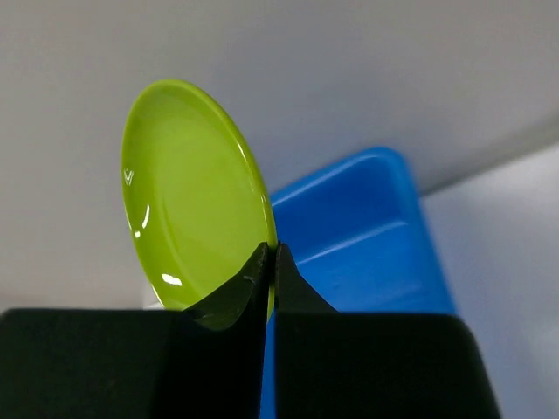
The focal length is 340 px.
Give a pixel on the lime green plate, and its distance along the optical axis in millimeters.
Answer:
(188,192), 207 millimeters

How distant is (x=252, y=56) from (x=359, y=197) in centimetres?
24.8

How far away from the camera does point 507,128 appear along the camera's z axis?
1.435ft

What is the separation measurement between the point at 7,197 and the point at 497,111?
640 mm

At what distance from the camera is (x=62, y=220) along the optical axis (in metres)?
0.512

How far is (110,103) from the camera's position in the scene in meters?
0.349

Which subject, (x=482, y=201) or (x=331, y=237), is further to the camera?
(x=331, y=237)

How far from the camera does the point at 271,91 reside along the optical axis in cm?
35.8

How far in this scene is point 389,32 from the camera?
1.037 ft

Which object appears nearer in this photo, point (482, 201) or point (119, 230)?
point (482, 201)

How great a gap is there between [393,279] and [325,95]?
277 mm

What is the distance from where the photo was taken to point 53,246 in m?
0.571

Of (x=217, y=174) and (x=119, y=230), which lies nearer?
(x=217, y=174)

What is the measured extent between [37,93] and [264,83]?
0.222 m

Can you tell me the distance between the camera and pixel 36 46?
0.294 meters

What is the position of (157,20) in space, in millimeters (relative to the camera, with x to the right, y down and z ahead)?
(-109, -157, 286)

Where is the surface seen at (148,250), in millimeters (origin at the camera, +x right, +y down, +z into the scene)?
(-94, 29, 233)

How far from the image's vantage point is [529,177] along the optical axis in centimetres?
43.4
